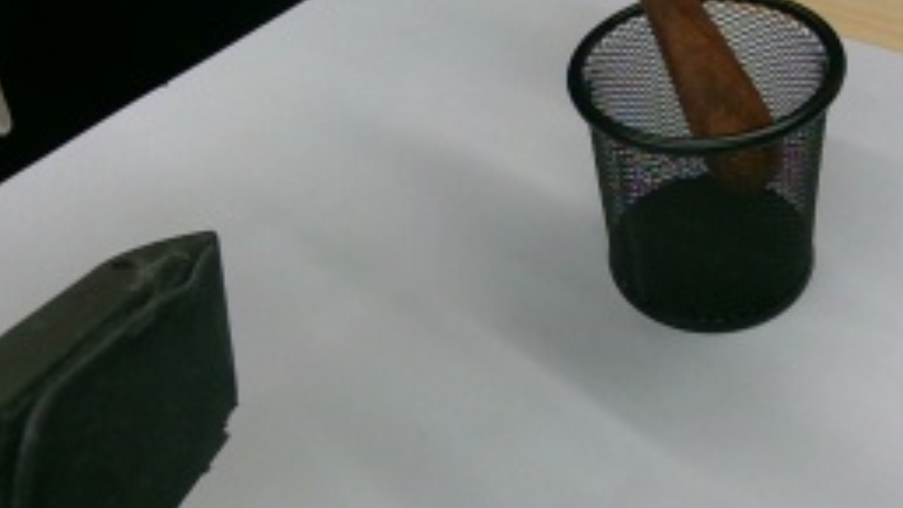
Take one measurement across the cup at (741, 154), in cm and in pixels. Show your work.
Actual size: about 7.6 cm
Opposite edges: (599, 187), (824, 135)
Size in pixels = sqrt((824 - 599)^2 + (187 - 135)^2) = 231 px
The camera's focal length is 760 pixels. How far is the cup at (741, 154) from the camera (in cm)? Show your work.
Distance from the camera = focal length * actual size / size in pixels = 760 * 7.6 / 231 = 25.0 cm
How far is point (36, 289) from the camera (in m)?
0.380
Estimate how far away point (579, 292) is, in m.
0.318
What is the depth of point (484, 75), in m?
0.444
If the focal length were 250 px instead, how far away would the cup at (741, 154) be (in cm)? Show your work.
Distance from the camera = focal length * actual size / size in pixels = 250 * 7.6 / 231 = 8.2 cm
